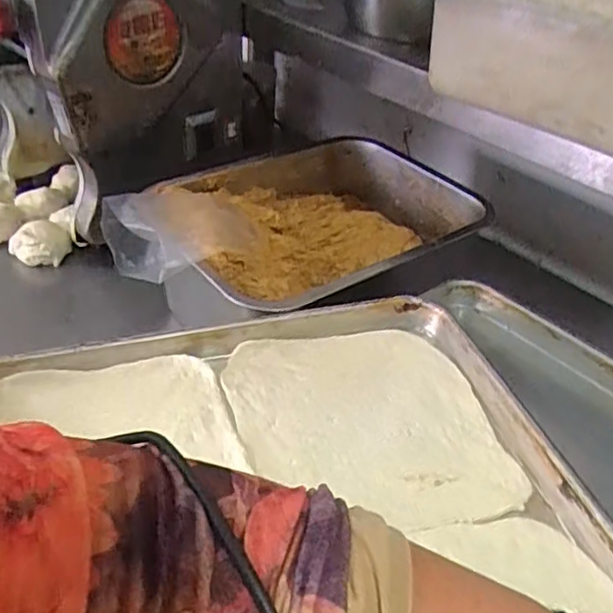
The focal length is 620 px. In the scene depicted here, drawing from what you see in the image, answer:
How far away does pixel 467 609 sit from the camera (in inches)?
8.57

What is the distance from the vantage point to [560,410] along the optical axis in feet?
1.86

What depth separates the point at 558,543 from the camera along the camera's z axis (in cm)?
39.8

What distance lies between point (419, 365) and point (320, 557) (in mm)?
323

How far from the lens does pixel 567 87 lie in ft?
1.61

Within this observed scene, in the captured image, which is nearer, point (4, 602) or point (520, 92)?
point (4, 602)

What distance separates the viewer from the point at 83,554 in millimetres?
188

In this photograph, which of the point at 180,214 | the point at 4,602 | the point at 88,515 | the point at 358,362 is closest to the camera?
the point at 4,602

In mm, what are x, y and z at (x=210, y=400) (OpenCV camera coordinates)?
(-74, 73, 476)

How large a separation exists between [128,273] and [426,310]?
28.5 centimetres

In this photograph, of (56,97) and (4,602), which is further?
(56,97)

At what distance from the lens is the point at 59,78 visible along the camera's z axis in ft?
2.12

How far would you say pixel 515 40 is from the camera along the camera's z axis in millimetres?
500

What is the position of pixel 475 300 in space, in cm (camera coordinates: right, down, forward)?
(17.5, -0.6, 63.5)

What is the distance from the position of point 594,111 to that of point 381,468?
321 millimetres

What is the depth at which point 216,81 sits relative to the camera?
0.85 metres

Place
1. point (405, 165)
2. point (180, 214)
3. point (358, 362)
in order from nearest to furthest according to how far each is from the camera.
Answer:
point (358, 362)
point (180, 214)
point (405, 165)

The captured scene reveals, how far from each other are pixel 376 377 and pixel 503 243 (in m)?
0.52

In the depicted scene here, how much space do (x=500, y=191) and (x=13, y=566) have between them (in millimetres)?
938

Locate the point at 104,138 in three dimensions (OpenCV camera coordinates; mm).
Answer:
(-237, -197, 726)

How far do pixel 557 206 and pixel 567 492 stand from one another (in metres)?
0.59

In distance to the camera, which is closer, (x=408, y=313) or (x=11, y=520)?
(x=11, y=520)

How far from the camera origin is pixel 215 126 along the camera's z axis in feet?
2.64
